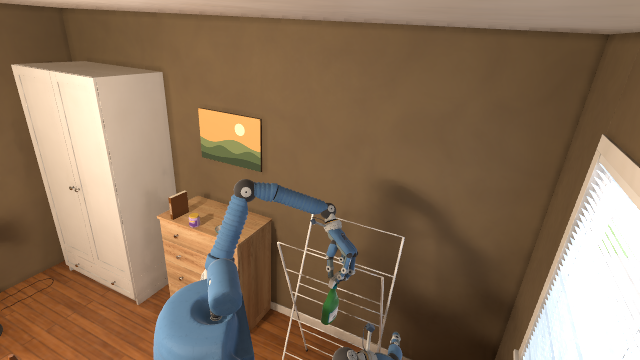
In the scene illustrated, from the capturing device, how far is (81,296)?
10.575 ft

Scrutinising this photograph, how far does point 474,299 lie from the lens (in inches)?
90.73

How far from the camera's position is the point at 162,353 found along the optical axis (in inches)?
46.50

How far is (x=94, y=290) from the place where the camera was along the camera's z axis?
330.4 cm

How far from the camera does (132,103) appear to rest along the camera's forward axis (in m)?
2.673

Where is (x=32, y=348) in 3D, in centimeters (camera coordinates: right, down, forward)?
(-222.0, 130.1, 269.3)

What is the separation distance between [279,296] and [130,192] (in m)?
1.537

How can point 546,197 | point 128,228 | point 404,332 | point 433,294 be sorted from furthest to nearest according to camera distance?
1. point 128,228
2. point 404,332
3. point 433,294
4. point 546,197

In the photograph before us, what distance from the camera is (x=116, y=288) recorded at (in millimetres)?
3200

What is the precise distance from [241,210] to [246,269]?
125.1cm

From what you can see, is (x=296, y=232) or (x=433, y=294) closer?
(x=433, y=294)

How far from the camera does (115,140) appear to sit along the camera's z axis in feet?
8.578

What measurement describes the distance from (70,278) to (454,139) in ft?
12.248

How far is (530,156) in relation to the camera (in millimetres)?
1884

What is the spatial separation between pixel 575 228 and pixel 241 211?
1.386 meters

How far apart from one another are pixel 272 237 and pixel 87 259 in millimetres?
1826

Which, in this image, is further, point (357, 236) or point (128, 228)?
point (128, 228)

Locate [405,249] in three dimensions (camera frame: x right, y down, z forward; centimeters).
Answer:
(59.1, 48.0, 240.9)

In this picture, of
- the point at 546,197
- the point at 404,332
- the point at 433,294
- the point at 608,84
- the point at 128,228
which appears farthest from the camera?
the point at 128,228

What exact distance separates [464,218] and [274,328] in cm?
186.3

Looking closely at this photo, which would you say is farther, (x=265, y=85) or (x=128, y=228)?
(x=128, y=228)

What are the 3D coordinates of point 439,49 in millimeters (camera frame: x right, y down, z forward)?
(653, -714, 1907)

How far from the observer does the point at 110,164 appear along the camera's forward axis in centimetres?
262.2
